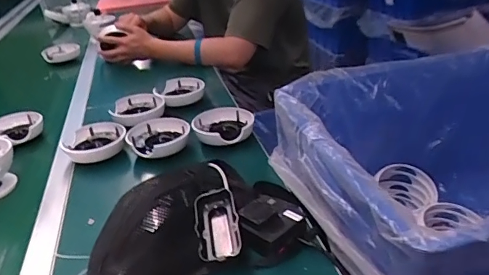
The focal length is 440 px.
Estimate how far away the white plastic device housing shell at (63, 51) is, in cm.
149.9
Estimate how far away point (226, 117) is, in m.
0.829
